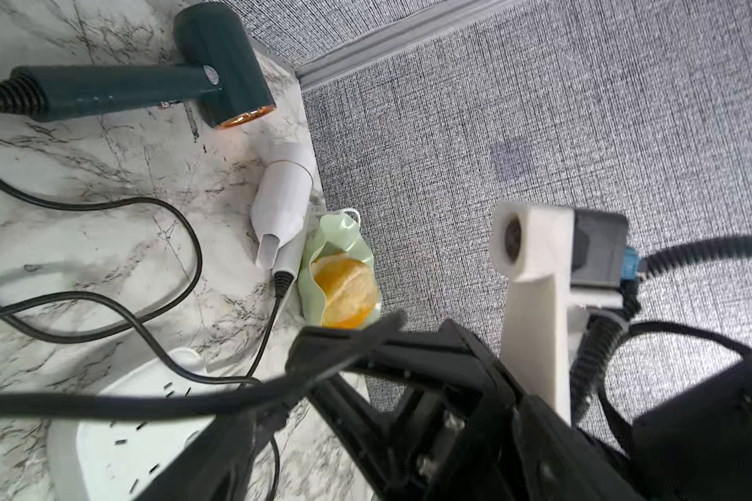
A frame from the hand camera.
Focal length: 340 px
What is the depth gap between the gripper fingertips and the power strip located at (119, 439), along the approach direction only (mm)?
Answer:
70 millimeters forward.
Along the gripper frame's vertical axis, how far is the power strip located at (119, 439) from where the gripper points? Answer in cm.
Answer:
Shift 12.4 centimeters down.
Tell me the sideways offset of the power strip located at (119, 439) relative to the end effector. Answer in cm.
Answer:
Approximately 16.4 centimeters left.
